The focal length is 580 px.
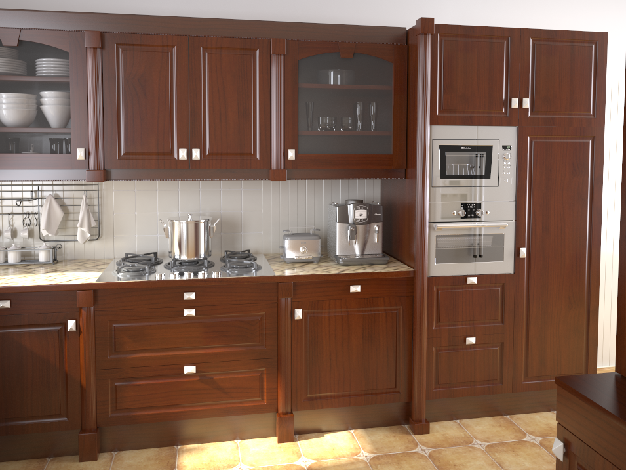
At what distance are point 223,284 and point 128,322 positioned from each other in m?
0.46

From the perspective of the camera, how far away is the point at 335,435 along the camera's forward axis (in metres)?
2.95

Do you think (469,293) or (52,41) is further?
(469,293)

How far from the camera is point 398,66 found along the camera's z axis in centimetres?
289

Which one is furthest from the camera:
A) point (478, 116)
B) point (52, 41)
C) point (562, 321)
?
point (562, 321)

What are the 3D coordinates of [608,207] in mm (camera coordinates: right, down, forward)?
(1917, -177, 3741)

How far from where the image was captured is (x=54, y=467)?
266 centimetres

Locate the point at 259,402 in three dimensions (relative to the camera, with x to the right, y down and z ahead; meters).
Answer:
(-0.26, 0.81, 2.88)

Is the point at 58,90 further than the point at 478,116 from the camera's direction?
No

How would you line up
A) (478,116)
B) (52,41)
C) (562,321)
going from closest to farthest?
1. (52,41)
2. (478,116)
3. (562,321)

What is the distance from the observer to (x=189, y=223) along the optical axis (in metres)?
2.87

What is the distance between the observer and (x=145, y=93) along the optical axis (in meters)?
2.68

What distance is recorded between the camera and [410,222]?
2.96 m

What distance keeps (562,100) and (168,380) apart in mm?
2411

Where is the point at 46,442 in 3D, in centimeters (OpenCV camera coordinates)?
(-121, 94, 273)

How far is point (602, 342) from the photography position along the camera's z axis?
3.87 meters

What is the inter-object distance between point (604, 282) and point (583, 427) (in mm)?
2639

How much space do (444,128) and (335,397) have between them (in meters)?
1.44

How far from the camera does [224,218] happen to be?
10.8 feet

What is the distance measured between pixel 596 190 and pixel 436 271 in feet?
3.22

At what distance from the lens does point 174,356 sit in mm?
2762

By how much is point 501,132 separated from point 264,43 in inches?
50.4
